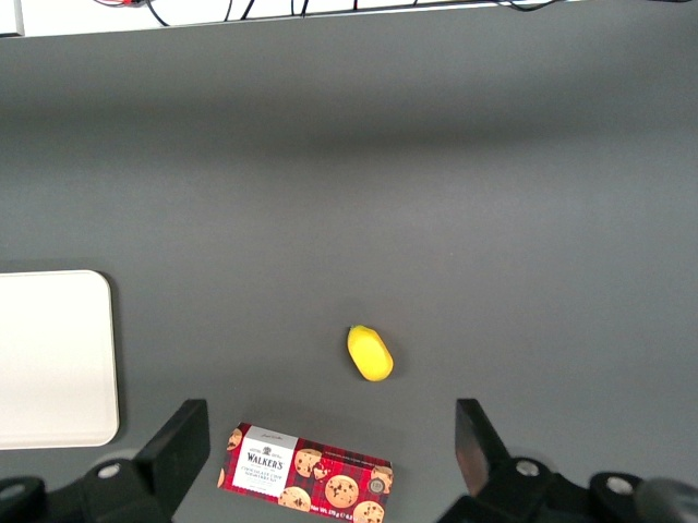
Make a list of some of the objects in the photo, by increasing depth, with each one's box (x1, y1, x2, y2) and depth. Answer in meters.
1. red cookie box: [218, 423, 394, 523]; 0.561 m
2. yellow plastic fruit: [347, 325, 394, 381]; 0.562 m

